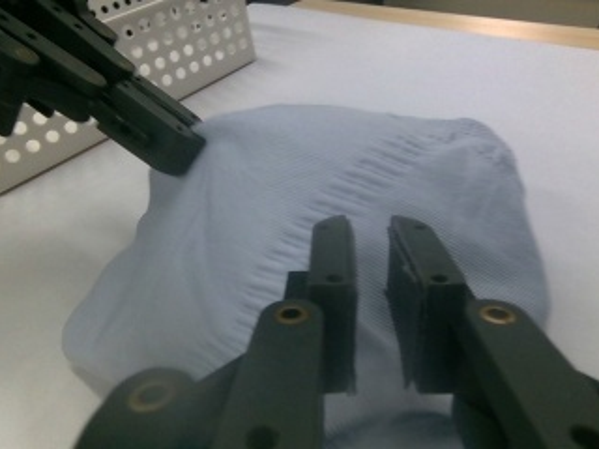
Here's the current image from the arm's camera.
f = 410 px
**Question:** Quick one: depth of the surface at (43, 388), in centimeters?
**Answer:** 19.1

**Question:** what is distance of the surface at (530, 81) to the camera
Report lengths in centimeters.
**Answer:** 29.5

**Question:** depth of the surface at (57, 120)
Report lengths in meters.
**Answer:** 0.327

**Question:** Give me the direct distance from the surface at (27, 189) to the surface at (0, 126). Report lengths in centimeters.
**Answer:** 17.9

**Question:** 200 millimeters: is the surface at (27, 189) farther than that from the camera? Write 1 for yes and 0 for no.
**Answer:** 1

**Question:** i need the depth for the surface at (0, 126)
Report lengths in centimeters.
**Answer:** 17.1

